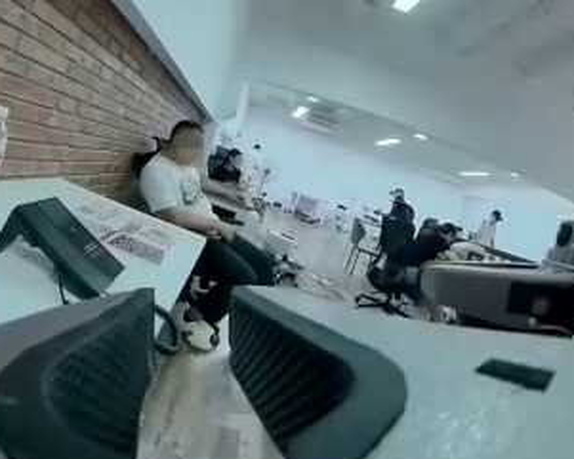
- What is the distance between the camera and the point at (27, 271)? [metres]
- 0.35 meters
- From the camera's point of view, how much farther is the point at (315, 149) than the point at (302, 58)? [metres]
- 1.71 meters
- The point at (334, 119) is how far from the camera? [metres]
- 4.69 meters
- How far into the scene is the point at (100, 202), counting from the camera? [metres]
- 0.69 meters
